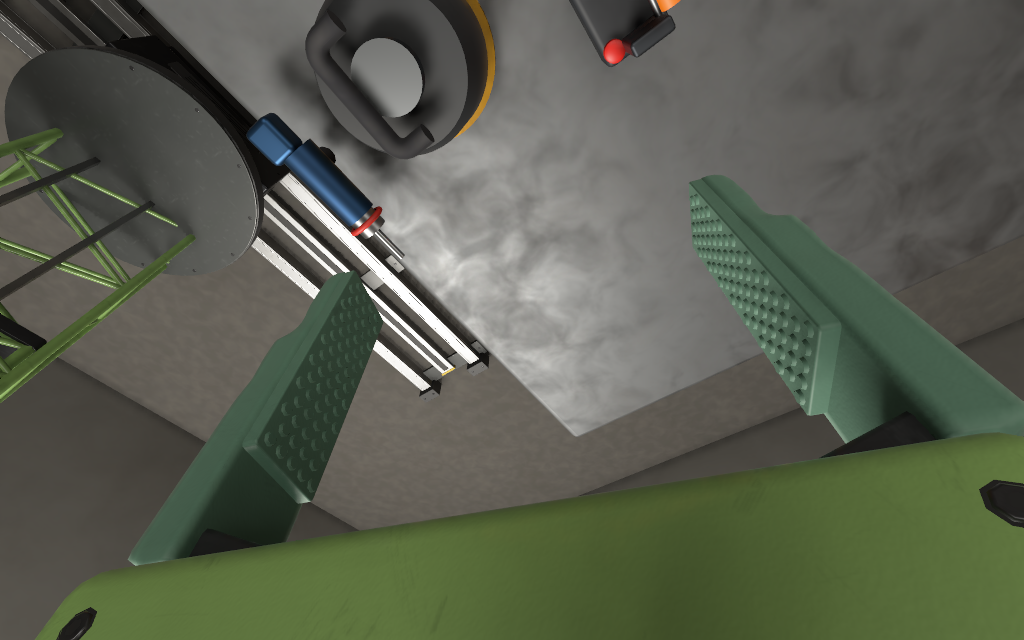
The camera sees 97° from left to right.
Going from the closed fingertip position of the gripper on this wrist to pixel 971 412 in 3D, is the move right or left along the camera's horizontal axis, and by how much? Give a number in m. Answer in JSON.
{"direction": "right", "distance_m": 0.053}

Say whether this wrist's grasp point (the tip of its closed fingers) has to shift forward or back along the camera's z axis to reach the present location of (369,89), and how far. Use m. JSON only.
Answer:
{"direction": "forward", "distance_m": 0.194}

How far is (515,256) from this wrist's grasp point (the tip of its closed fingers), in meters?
0.409

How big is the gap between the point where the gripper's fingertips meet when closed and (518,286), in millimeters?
431

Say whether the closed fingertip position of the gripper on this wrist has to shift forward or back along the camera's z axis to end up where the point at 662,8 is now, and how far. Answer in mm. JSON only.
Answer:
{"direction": "forward", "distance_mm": 170}

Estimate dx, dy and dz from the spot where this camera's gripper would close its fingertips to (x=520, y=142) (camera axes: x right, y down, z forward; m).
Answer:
(0.006, -0.164, 0.327)

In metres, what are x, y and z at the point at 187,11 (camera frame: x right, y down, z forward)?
(-0.289, -0.275, 0.407)

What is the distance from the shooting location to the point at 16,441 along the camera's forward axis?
1.447m

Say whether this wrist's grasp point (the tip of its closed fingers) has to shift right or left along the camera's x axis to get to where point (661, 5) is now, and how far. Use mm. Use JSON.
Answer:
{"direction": "right", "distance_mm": 100}

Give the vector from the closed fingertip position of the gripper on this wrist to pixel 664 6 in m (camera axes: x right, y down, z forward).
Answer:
(0.102, -0.195, 0.167)

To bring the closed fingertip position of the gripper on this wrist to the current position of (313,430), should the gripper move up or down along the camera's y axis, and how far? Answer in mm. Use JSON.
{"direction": "down", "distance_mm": 46}

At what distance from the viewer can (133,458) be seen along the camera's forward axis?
1.680 m

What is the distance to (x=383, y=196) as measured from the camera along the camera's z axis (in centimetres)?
50.6

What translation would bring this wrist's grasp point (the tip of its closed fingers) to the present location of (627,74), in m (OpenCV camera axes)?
(0.107, -0.214, 0.289)

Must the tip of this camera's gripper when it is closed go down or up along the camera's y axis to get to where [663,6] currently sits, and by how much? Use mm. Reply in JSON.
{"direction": "up", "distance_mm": 195}

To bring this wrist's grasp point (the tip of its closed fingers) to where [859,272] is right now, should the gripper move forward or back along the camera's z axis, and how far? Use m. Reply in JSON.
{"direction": "back", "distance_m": 0.064}

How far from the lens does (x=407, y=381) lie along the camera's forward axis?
1706mm
